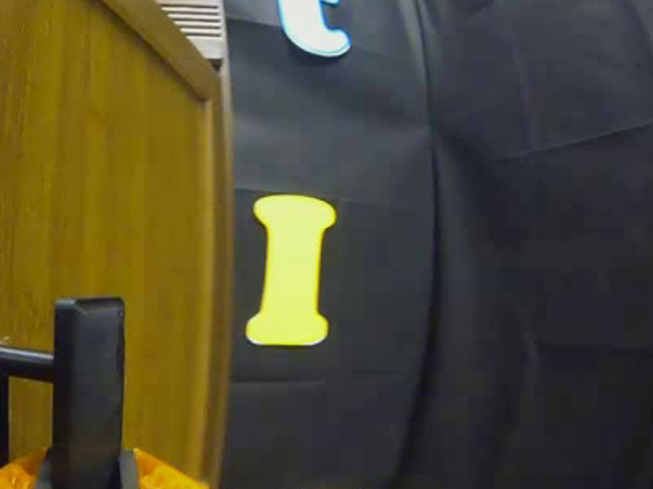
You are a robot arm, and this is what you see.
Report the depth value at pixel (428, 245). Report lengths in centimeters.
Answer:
about 115.4 cm
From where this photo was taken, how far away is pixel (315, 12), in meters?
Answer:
about 1.090 m
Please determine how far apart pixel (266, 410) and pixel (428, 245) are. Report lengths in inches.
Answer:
about 20.4 in
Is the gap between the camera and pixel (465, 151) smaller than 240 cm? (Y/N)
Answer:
Y
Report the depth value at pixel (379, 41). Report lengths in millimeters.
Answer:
about 1166 mm
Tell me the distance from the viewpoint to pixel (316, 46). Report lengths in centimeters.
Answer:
about 107.4 cm
